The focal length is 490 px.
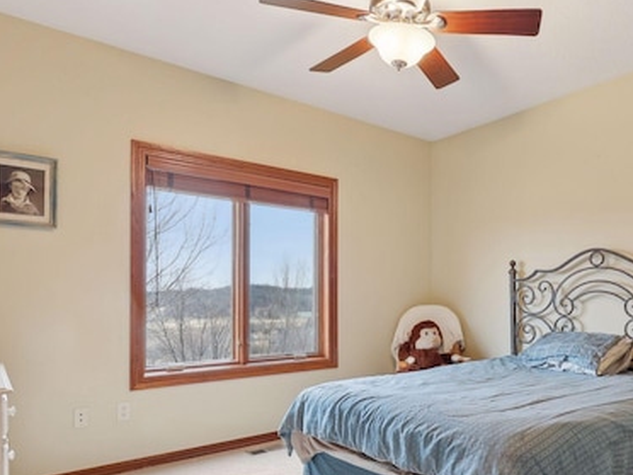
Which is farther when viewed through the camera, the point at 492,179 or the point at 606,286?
the point at 492,179

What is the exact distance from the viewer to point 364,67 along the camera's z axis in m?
3.44

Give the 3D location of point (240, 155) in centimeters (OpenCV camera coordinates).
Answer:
(-52, -57, 379)

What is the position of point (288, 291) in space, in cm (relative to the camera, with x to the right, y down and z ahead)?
(-21, 45, 408)

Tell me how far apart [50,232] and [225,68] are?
1508 millimetres

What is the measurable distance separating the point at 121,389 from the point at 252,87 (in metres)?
2.27

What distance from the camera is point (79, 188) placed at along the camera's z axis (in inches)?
127

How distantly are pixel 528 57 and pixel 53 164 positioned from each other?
292 centimetres

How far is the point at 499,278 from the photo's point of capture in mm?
4024

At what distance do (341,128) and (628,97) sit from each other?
2.20 metres

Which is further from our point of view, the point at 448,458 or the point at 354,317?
the point at 354,317

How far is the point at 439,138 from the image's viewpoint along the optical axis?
475 centimetres

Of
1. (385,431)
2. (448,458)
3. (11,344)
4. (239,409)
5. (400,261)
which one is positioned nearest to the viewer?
(448,458)

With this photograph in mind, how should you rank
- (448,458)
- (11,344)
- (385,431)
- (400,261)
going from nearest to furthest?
(448,458) < (385,431) < (11,344) < (400,261)

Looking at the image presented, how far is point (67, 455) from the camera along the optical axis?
302 centimetres

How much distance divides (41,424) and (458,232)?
3412mm

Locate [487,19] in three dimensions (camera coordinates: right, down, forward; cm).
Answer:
(74, -93, 214)

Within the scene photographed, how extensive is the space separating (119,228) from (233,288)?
34.4 inches

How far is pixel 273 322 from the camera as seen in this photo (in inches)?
156

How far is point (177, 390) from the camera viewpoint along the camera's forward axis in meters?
3.41

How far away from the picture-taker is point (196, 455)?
341 centimetres

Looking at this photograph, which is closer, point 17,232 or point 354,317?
point 17,232

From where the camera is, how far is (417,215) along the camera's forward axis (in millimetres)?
4698
